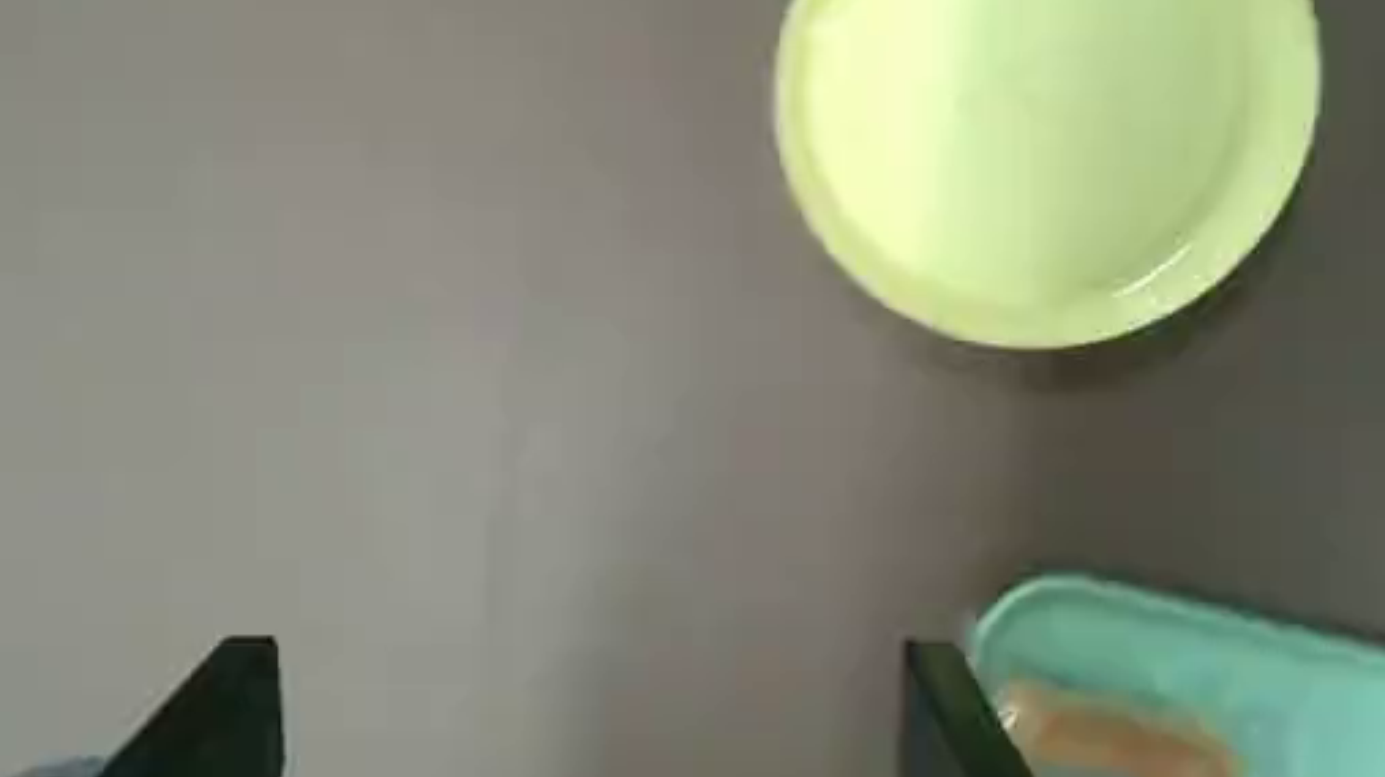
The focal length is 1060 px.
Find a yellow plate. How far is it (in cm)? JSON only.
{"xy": [1051, 58], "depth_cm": 38.8}
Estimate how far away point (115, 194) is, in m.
0.463
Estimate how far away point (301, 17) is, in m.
0.443
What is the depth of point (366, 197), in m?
0.442
